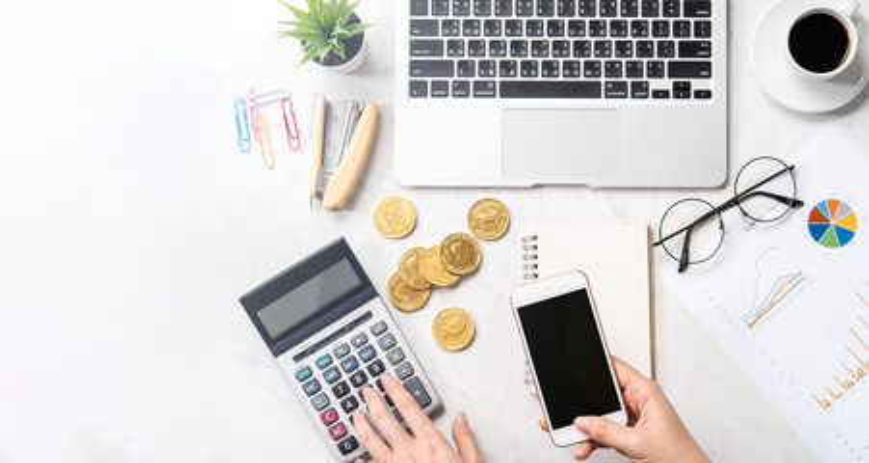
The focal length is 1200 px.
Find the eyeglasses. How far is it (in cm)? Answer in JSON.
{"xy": [708, 222], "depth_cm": 106.2}
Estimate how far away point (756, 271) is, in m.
1.055
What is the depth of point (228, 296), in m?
1.082
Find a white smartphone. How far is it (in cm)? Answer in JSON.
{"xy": [567, 354], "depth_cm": 101.2}
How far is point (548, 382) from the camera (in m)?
1.014
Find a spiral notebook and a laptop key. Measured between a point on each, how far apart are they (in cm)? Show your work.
Spiral notebook: at (605, 278), depth: about 105.3 cm
Laptop key: at (550, 89), depth: about 105.5 cm
Gap across the image: about 17.3 cm
Depth gap = 105.5 - 105.3 = 0.2 cm
Distance = sqrt(gap across the image^2 + depth gap^2) = sqrt(17.3^2 + 0.2^2) = 17.3 cm
